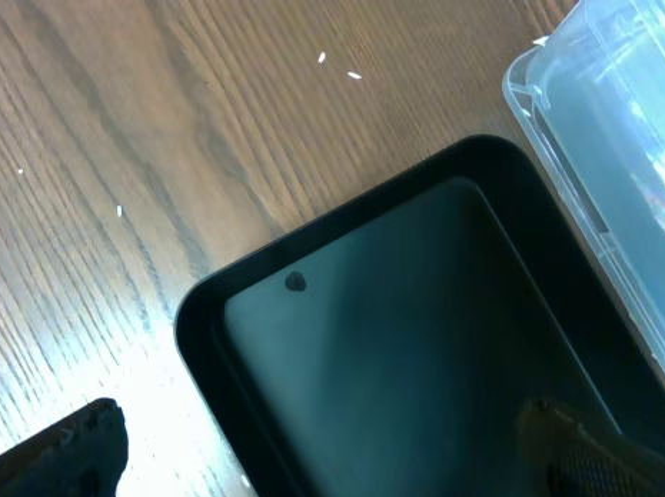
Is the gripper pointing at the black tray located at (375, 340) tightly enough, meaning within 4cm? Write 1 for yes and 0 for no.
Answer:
0
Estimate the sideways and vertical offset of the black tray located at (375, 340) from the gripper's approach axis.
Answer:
3.1cm right / 7.9cm down
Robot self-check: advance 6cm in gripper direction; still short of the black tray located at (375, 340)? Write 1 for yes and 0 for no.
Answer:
1
